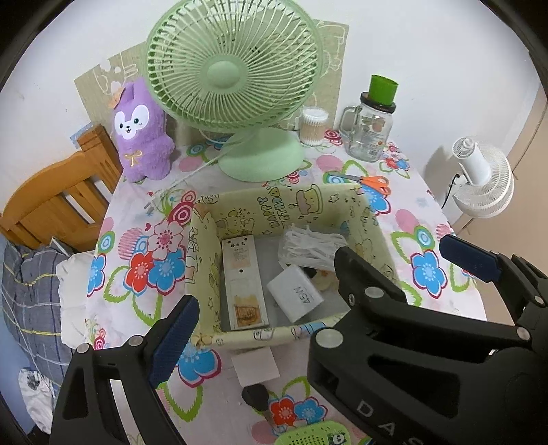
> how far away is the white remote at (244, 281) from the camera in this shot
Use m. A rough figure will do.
Roughly 0.25 meters.
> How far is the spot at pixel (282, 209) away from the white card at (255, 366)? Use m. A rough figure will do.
It comes to 0.19 meters.
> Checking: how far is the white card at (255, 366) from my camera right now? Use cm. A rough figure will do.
The depth is 20 centimeters.
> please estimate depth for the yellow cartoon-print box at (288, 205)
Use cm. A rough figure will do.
The depth is 25 centimeters.
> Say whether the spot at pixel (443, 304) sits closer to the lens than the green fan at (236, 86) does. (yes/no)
no
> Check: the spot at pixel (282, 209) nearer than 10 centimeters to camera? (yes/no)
no
